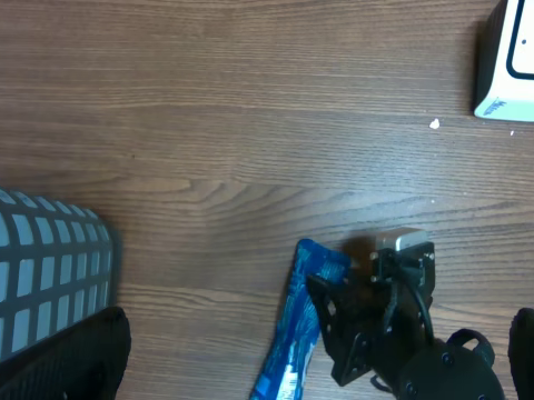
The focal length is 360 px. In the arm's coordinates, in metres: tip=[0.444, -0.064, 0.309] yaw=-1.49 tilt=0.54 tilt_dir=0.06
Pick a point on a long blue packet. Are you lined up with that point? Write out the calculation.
Long blue packet: pixel (320, 261)
Going straight down, the gripper lands at: (309, 255)
Error right in the image ≈ 0.012 m
Error up in the image ≈ -0.004 m
Image right, in the arm's axes = (cos(yaw), sin(yaw)) = (cos(-1.49), sin(-1.49)) = (0.081, -0.997)
Image up, in the arm's axes = (-sin(yaw), cos(yaw)) = (0.997, 0.081)
Move = error right × image right + error up × image up = 0.012 × (0.081, -0.997) + (-0.004) × (0.997, 0.081) = (-0.003, -0.012) m
New position = tip + move = (0.444, -0.064) + (-0.003, -0.012) = (0.441, -0.076) m
Distance to move = √((-0.003)² + (-0.012)²) = 0.012 m
Lined up (within 0.02 m)? 0.012 < 0.02, so yes
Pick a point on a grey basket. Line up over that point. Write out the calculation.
Grey basket: pixel (37, 245)
Going straight down, the gripper lands at: (309, 255)
Error right in the image ≈ -0.196 m
Error up in the image ≈ 0.016 m
Image right, in the arm's axes = (cos(yaw), sin(yaw)) = (cos(-1.49), sin(-1.49)) = (0.081, -0.997)
Image up, in the arm's axes = (-sin(yaw), cos(yaw)) = (0.997, 0.081)
Move = error right × image right + error up × image up = -0.196 × (0.081, -0.997) + 0.016 × (0.997, 0.081) = (0.000, 0.197) m
New position = tip + move = (0.444, -0.064) + (0.000, 0.197) = (0.444, 0.133) m
Distance to move = √(0.000² + 0.197²) = 0.197 m
Already lined up (within 0.02 m)? 0.197 ≥ 0.02, so no
